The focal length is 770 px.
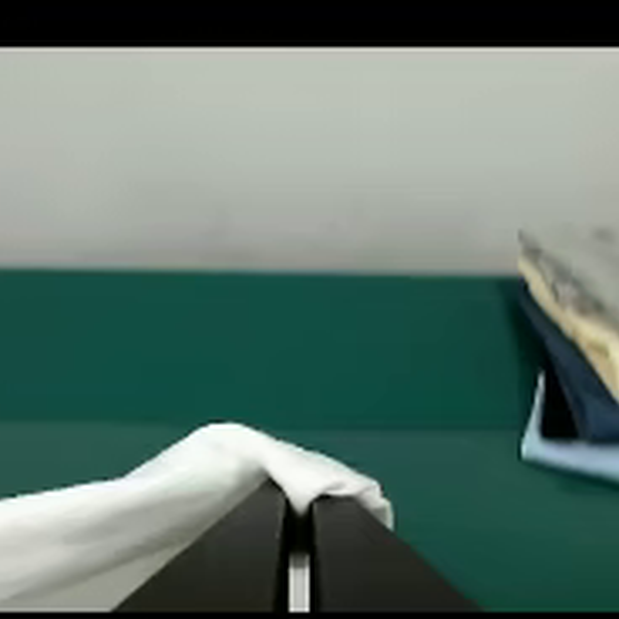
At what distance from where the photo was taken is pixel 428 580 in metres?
0.108

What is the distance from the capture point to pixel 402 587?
0.106 m

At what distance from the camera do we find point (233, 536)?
12.4 cm

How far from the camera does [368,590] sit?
0.344ft

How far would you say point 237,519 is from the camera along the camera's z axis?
0.436ft

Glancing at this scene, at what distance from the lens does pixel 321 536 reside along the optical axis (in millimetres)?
124
